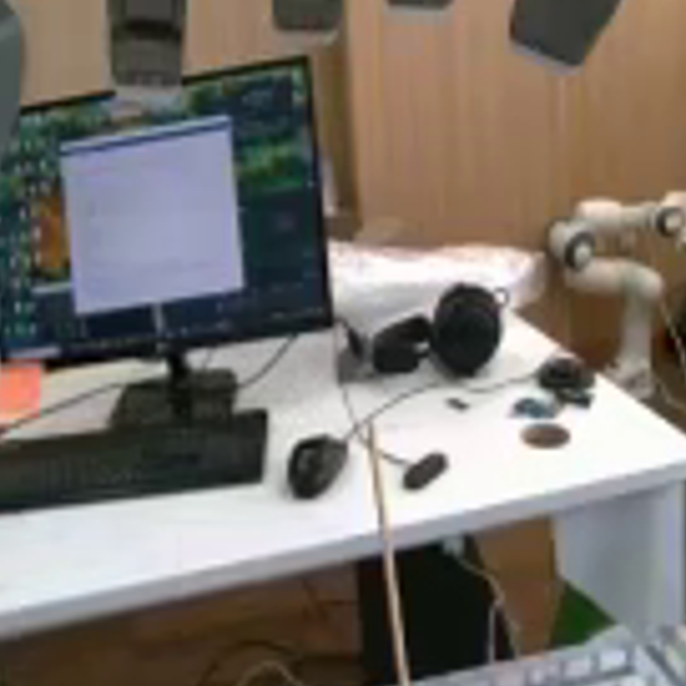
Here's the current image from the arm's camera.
Prompt: Can you tell how far the spot at pixel (x=496, y=320) is from the camera (cm)? Format: JSON
Response: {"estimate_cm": 110}

Prompt: Would you say the spot at pixel (x=436, y=244) is behind the keyboard seen at (x=118, y=466), depth-wise, from the camera's view? Format: JSON
Response: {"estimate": true}

Prompt: What's the range from the camera to the spot at pixel (x=633, y=58) (cm)? Format: JSON
Response: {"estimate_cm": 281}

Prompt: How far is the spot at pixel (x=501, y=219) from where the picture was taken (cm)? Format: JSON
Response: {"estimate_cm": 278}

Prompt: Can you tell how far the spot at pixel (x=58, y=32) is from the camera (cm)? Format: JSON
Response: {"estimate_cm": 242}

Prompt: Depth of the spot at pixel (x=683, y=224) from the viewer (cm)? Format: JSON
Response: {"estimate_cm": 269}

Prompt: For this image, determine the depth of the spot at pixel (x=471, y=63). In cm, please. Format: JSON
Response: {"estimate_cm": 265}

